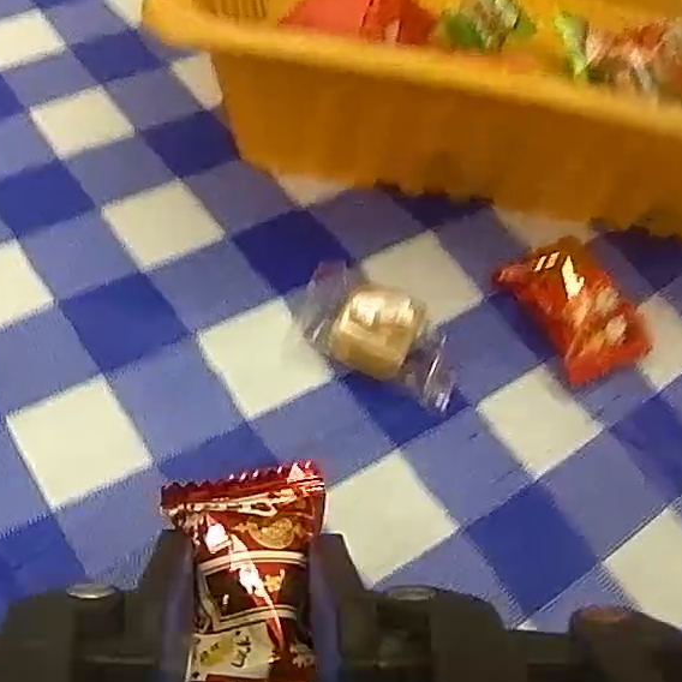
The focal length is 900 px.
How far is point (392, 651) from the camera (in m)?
0.10
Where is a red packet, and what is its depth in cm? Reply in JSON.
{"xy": [587, 319], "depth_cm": 24.1}
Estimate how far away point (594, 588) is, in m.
0.21
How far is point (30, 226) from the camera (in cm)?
26.1
